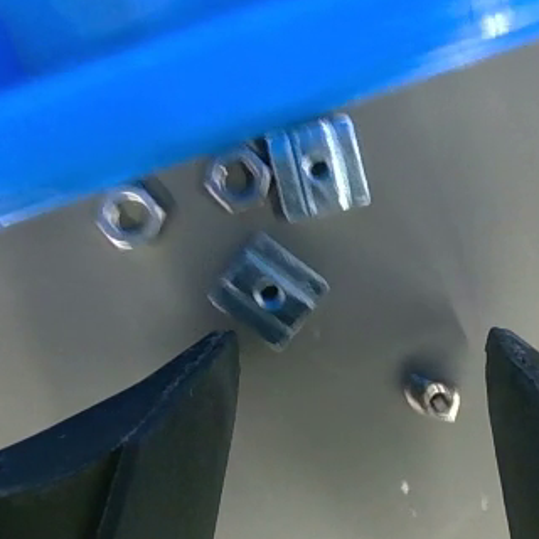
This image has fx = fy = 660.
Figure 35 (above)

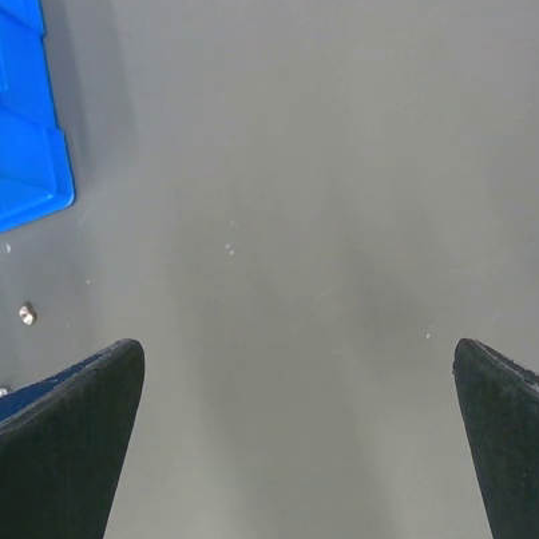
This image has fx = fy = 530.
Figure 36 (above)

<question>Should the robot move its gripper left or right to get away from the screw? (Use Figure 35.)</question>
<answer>Left.</answer>
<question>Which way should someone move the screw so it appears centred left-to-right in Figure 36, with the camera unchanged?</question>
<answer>Right.</answer>
